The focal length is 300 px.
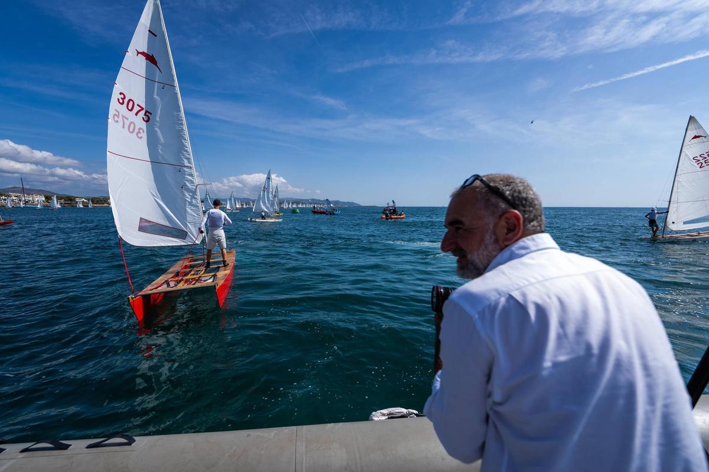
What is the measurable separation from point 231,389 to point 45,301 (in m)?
8.07

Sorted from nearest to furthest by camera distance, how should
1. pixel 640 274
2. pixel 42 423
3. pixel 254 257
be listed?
pixel 42 423 → pixel 640 274 → pixel 254 257

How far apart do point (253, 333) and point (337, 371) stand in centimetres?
232

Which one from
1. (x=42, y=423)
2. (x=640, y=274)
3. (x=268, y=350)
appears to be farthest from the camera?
(x=640, y=274)

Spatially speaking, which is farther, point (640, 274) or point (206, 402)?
point (640, 274)

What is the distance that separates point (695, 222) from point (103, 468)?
3141cm

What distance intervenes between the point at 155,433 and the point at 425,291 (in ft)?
24.4

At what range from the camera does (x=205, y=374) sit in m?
4.98

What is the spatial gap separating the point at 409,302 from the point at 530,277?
7.62 meters

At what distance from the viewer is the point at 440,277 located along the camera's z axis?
11.3m

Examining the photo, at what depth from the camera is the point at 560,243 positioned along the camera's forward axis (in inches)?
805

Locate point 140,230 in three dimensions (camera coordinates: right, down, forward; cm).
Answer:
(-604, -16, 840)

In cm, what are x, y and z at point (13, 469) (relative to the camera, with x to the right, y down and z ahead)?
(-243, 167, 212)

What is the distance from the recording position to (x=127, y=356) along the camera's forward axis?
5574 millimetres

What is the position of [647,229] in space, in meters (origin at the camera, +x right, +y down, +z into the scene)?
(31.88, -0.74, 32.44)

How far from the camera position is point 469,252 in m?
1.51

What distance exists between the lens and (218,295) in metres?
7.70

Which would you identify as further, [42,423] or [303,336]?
[303,336]

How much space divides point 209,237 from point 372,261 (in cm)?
755

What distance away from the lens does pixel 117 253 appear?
16.8 metres

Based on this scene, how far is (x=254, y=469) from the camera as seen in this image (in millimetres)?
2141

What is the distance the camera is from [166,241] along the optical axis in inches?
358

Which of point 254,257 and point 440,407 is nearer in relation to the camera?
point 440,407
